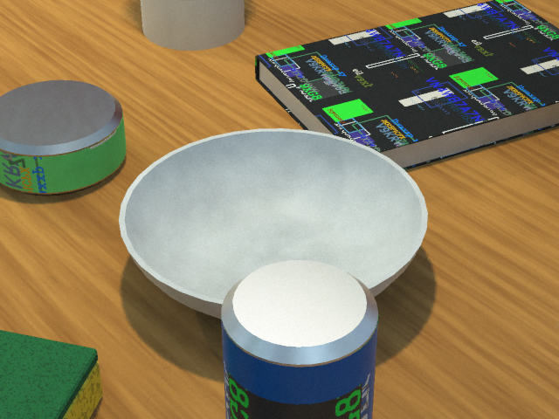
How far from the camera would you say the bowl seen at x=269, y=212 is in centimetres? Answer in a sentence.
As far as I can tell, the bowl seen at x=269, y=212 is 64 cm from the camera.

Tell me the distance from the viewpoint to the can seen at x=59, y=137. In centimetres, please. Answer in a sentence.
The can seen at x=59, y=137 lies at roughly 65 cm from the camera.

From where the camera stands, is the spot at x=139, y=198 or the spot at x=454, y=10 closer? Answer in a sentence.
Of the spot at x=139, y=198 and the spot at x=454, y=10, the camera is closer to the spot at x=139, y=198.

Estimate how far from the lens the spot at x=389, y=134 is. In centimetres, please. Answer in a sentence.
Looking through the camera, the spot at x=389, y=134 is about 68 cm away.

